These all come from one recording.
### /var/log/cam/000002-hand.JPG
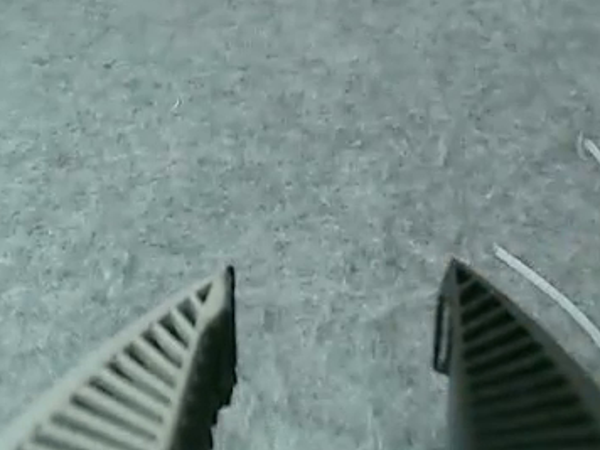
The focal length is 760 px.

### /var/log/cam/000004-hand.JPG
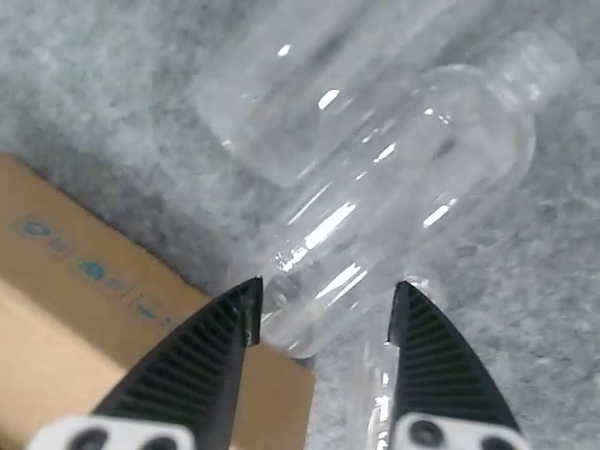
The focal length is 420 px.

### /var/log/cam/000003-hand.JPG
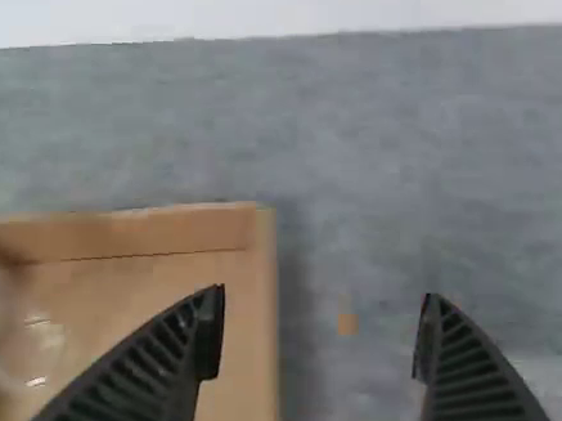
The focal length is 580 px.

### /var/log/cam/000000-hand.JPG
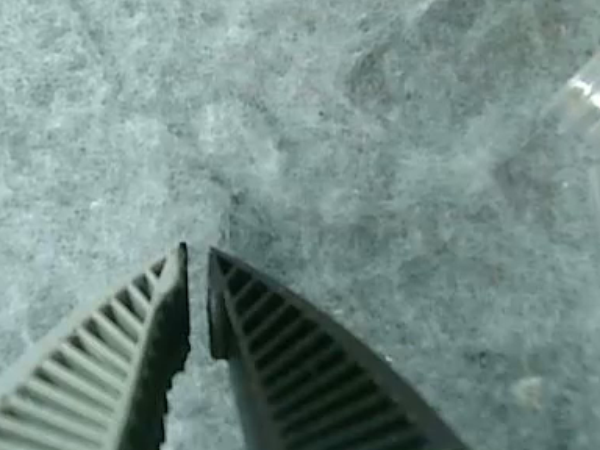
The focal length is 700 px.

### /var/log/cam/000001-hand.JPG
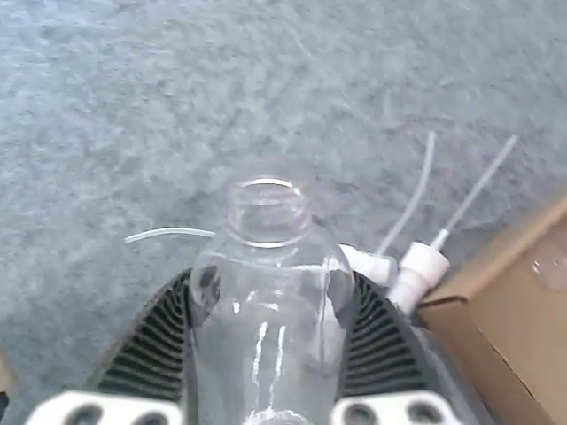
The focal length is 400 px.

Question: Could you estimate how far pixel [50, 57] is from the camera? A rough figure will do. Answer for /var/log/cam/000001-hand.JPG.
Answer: 25 cm

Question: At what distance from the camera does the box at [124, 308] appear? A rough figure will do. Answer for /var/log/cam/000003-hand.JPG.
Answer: 36 cm

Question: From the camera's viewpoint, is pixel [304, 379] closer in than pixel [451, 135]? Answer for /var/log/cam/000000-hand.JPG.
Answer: yes

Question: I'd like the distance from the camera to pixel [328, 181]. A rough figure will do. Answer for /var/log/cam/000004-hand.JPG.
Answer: 15 cm

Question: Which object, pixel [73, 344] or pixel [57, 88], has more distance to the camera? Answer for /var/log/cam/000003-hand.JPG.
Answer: pixel [57, 88]

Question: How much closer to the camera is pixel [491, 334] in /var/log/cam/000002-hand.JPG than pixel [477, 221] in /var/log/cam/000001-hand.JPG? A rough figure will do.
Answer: 14 cm

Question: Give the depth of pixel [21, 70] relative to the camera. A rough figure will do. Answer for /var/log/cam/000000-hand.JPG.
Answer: 15 cm

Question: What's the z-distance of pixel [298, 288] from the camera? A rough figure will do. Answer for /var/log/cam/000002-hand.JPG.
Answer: 26 cm

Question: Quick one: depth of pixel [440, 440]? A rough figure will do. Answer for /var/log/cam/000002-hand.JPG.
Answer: 23 cm

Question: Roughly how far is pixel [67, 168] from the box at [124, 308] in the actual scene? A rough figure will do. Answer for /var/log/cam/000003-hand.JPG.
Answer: 12 cm

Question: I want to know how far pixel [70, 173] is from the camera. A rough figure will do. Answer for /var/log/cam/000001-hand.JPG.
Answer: 23 cm

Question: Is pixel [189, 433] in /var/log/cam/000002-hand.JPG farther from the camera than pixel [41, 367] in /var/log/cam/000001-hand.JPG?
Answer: no

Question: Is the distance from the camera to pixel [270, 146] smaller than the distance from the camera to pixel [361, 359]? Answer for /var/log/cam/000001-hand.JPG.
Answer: no

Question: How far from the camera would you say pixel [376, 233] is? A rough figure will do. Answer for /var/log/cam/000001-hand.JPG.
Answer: 24 cm

